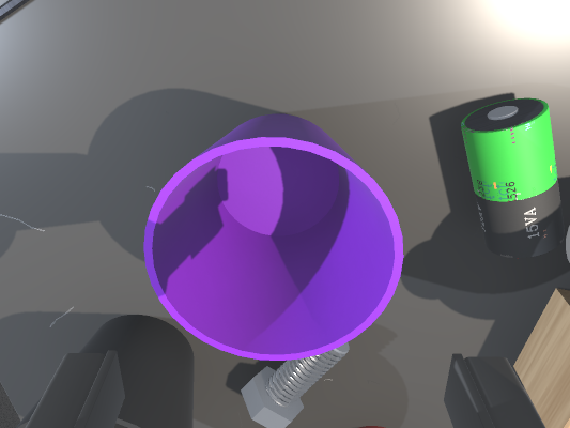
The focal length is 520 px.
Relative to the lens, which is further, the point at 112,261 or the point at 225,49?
the point at 112,261

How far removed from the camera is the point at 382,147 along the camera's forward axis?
0.243m

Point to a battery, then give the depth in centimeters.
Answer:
(514, 177), 21.4 centimeters

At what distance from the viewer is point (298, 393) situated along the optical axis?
0.283 meters

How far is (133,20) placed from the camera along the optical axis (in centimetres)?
22.0

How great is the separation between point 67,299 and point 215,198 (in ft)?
0.365

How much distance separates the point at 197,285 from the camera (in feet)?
0.691

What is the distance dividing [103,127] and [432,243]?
0.557ft

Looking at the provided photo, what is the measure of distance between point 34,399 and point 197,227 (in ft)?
0.625

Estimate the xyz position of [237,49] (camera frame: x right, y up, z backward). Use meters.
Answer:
(-0.020, 0.070, -0.225)

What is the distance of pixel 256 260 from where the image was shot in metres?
0.244

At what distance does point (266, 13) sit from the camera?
8.61 inches

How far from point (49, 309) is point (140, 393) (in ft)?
0.309

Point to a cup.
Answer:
[274,243]

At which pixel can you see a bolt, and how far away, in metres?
(286,386), 0.280 metres

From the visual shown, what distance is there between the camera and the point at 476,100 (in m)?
0.233

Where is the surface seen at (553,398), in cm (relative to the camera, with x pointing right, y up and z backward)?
(13.1, -9.0, -25.8)

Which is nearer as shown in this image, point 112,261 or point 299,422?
point 112,261

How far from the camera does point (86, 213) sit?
261mm
